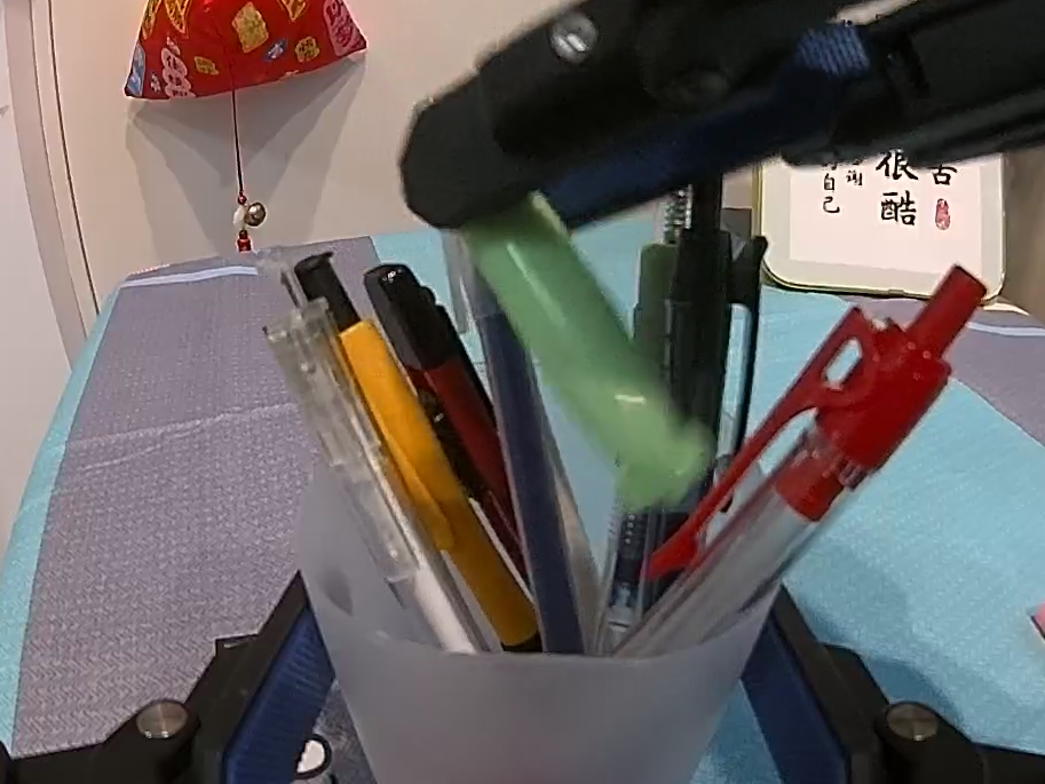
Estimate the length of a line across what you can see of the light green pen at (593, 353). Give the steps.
Actual size ≈ 1.3 cm
Endpoints: (544, 384), (629, 332)
Size in the image = sqrt((629 - 544)^2 + (384 - 332)^2) = 100 px
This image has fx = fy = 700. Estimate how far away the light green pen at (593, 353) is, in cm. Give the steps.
Depth = focal length * actual size / size in the image = 700 * 1.3 / 100 = 9.1 cm
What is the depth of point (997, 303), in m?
0.417
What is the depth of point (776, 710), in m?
0.094
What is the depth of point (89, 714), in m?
0.148
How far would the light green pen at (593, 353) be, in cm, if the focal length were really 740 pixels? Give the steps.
Depth = focal length * actual size / size in the image = 740 * 1.3 / 100 = 9.6 cm
